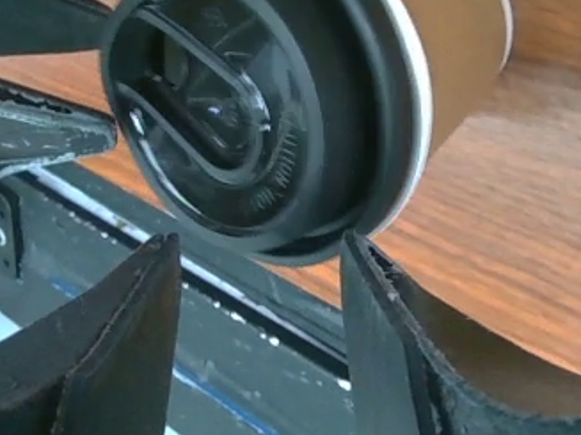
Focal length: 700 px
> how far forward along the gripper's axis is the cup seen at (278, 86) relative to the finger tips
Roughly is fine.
0.03 m
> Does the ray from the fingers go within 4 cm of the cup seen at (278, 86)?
yes
